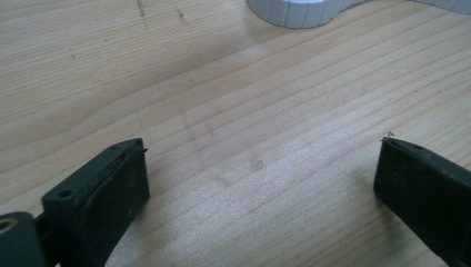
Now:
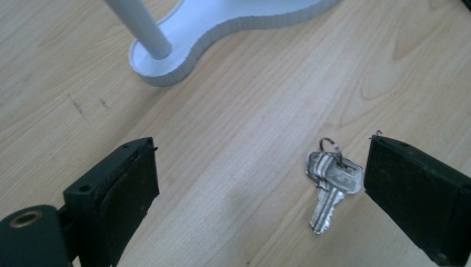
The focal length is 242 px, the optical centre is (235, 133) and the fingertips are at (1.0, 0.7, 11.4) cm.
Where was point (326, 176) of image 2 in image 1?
out of view
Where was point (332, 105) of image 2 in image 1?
out of view
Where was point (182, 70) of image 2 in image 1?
[322, 12]
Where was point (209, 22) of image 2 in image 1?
out of view
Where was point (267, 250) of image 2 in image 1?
out of view
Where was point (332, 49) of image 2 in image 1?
out of view
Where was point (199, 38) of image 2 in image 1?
out of view
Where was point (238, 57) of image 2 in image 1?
[404, 30]
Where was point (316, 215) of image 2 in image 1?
out of view
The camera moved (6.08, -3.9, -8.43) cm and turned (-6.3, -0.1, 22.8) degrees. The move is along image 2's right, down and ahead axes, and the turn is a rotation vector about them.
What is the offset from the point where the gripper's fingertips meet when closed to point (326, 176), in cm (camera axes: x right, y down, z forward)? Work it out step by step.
Match in image 1: out of view, so can't triangulate
Depth by eye ≈ 15.9 cm
Right of the camera = (x − centre x) × depth ÷ focal length = (326 − 235) × 15.9 ÷ 242 = 6.0 cm
Down from the camera = (y − centre y) × depth ÷ focal length = (176 − 133) × 15.9 ÷ 242 = 2.8 cm
Offset = (right, down, depth) − fingertips = (6.0, 2.8, 15.9) − (1.0, 0.7, 11.4) = (5.0, 2.1, 4.5) cm
Between the fingers? no
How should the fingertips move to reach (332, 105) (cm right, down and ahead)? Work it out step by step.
Match in image 1: out of view, so can't triangulate
Depth by eye ≈ 18.4 cm
Right of the camera = (x − centre x) × depth ÷ focal length = (332 − 235) × 18.4 ÷ 242 = 7.4 cm
Down from the camera = (y − centre y) × depth ÷ focal length = (105 − 133) × 18.4 ÷ 242 = -2.1 cm
Offset = (right, down, depth) − fingertips = (7.4, -2.1, 18.4) − (1.0, 0.7, 11.4) = (6.4, -2.8, 7.0) cm
Between the fingers? no
